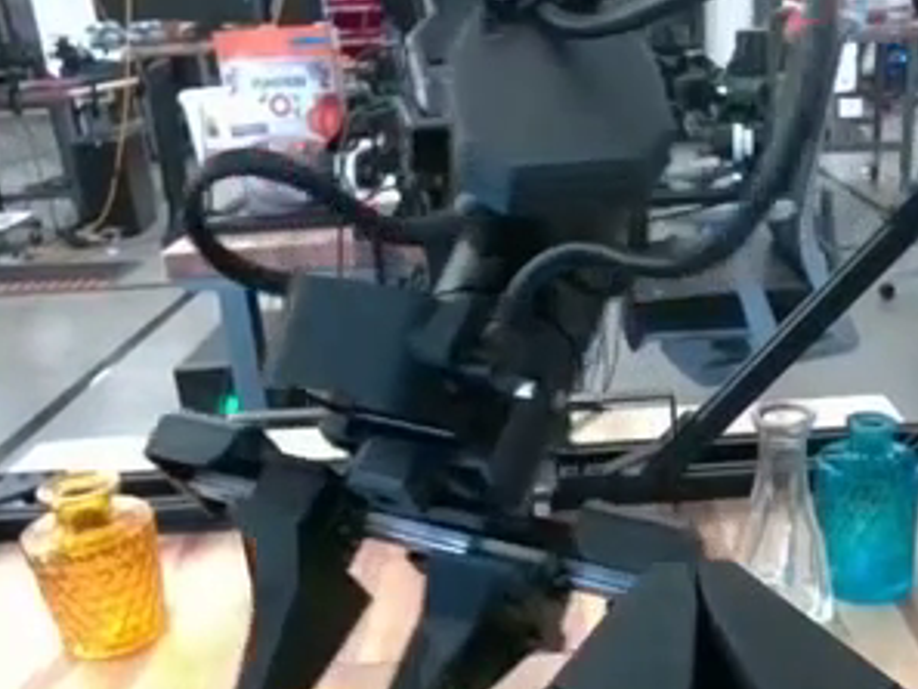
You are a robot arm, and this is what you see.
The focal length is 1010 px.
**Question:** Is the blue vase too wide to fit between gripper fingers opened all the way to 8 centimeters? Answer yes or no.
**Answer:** no

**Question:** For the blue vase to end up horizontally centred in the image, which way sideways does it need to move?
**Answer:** left

